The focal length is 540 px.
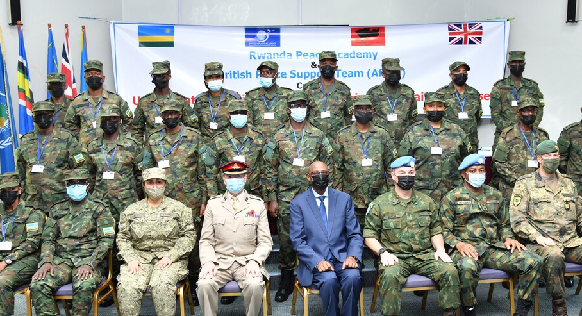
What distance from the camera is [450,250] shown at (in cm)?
436

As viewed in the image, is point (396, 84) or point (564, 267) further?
point (396, 84)

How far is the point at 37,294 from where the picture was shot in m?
4.07

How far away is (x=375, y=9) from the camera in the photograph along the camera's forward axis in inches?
324

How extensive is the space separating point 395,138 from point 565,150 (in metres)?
1.77

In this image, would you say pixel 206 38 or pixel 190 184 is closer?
pixel 190 184

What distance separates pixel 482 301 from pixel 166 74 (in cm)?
394

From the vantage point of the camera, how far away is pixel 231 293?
4.15 meters

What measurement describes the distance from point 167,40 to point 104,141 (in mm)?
2768

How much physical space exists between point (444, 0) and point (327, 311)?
5.91 metres

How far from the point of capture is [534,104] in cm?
521

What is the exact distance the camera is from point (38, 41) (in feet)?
24.0

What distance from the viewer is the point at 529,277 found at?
4094 mm

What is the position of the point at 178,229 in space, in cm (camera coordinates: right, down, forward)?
(-92, 59, 448)

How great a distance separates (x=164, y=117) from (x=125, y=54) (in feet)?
9.07

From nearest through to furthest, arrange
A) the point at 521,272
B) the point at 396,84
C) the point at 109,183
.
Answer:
the point at 521,272 < the point at 109,183 < the point at 396,84

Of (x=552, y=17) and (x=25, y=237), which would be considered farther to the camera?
(x=552, y=17)

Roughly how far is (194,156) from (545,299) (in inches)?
141

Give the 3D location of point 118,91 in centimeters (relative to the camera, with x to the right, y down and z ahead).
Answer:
(-232, -89, 742)

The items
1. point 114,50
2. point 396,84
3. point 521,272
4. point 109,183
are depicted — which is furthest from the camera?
point 114,50

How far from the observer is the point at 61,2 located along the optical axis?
7506 mm

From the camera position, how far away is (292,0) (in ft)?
26.8

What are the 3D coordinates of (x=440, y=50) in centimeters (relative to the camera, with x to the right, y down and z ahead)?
(213, -153, 761)
